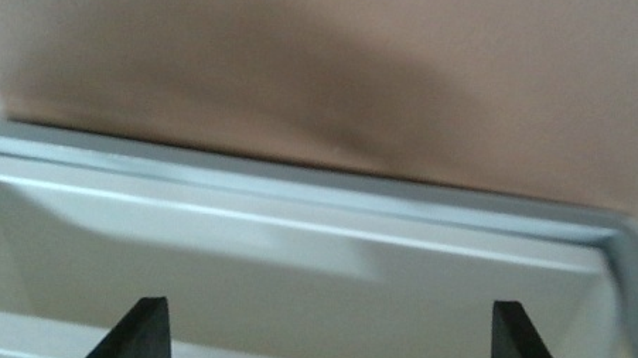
Measure the gap from the fingertips to the white tray-like drawer at (333, 195). Measure in m.
Estimated at 0.057 m.
